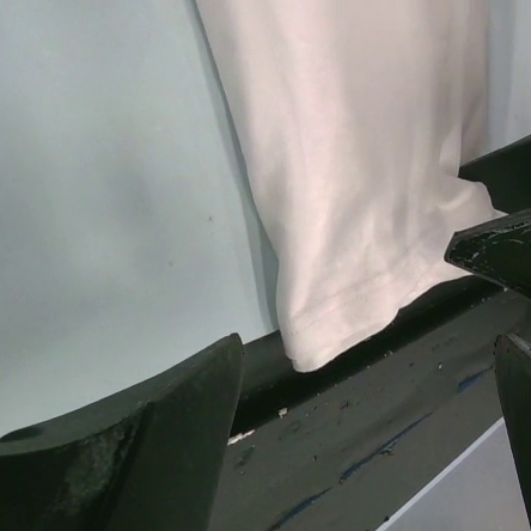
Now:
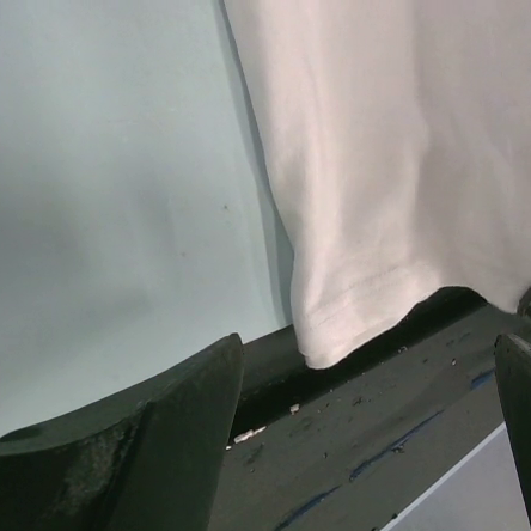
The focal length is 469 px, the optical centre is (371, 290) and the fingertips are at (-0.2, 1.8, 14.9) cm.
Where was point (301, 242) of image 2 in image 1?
[286, 251]
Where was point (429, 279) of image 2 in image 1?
[414, 284]
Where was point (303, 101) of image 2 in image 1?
[282, 118]
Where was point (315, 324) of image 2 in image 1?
[301, 328]
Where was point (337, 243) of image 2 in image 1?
[322, 251]
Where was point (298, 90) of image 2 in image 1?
[277, 107]
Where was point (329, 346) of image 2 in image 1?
[315, 349]
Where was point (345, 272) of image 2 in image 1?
[330, 278]
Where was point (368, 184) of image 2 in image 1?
[350, 195]
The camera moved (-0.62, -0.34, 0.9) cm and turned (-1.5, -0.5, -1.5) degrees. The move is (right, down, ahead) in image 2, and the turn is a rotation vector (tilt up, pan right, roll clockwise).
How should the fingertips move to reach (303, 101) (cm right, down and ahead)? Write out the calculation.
Same point in image 1: (282, 118)
Lens distortion: small
Without the rotation = (282, 118) rotated by (1.5, 0.5, 1.5) degrees = (290, 102)
Disparity in x = 290 − 303 = -13 px
Pixels from centre = 290 − 371 = -81 px
Depth = (focal length × move right − pixels from centre × move ahead) / disparity = (469 × (-0.62) − (-81) × 0.9) / (-13) = (-290.78 − (-72.9)) / (-13) = -217.88 / (-13) = 16.8 cm
Right of the camera = (x − centre x) × depth / focal length = (303 − 371) × 16.8 / 469 = -2.4 cm
Down from the camera = (y − centre y) × depth / focal length = (101 − 290) × 16.8 / 469 = -6.8 cm
Offset = (right, down, depth) − fingertips = (-2.4, -6.8, 16.8) − (-0.2, 1.8, 14.9) = (-2.2, -8.6, 1.9) cm
Would the fingertips close on that exact spot? no
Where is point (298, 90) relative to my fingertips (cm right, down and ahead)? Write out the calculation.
Same point in image 1: (277, 107)
Lens distortion: small
Without the rotation = (277, 107) rotated by (1.5, 0.5, 1.5) degrees = (285, 91)
Disparity in x = 285 − 298 = -13 px
Pixels from centre = 285 − 371 = -86 px
Depth = (focal length × move right − pixels from centre × move ahead) / disparity = (469 × (-0.62) − (-86) × 0.9) / (-13) = (-290.78 − (-77.4)) / (-13) = -213.38 / (-13) = 16.4 cm
Right of the camera = (x − centre x) × depth / focal length = (298 − 371) × 16.4 / 469 = -2.6 cm
Down from the camera = (y − centre y) × depth / focal length = (90 − 290) × 16.4 / 469 = -7.0 cm
Offset = (right, down, depth) − fingertips = (-2.6, -7.0, 16.4) − (-0.2, 1.8, 14.9) = (-2.4, -8.8, 1.5) cm
Would the fingertips close on that exact spot? no
